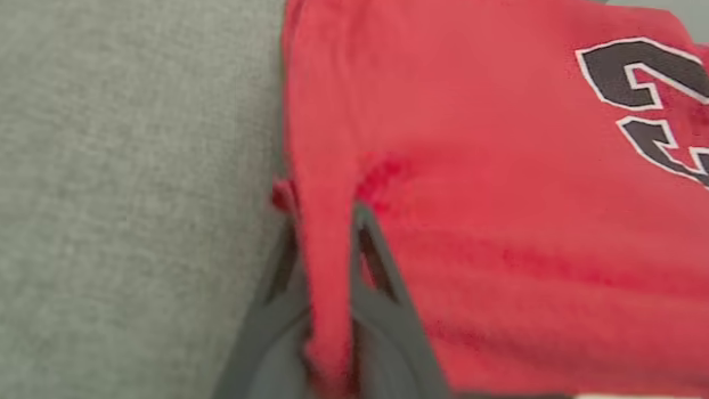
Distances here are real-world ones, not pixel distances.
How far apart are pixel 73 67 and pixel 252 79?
45mm

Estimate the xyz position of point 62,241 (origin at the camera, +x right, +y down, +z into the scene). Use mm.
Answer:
(-53, 8, 102)

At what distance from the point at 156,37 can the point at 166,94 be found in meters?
0.023

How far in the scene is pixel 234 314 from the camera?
0.107 metres

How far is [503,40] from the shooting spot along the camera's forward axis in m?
0.235

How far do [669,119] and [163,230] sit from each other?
225 millimetres

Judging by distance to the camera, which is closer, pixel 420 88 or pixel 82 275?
pixel 82 275

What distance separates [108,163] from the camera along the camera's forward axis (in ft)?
0.383

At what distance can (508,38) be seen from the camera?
0.240m

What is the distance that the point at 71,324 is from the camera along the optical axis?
0.094 meters

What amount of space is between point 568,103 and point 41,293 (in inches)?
7.70

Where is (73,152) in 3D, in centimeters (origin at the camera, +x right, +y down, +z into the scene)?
(-5.8, -1.0, 11.5)

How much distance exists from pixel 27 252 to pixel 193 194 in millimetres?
34

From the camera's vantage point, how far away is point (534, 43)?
0.819 feet

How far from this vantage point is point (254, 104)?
147 millimetres

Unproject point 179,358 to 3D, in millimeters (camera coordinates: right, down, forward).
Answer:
(-30, 28, 98)

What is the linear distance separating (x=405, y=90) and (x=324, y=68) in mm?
27

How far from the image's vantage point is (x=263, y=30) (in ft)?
0.566

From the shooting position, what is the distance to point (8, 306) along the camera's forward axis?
92 millimetres
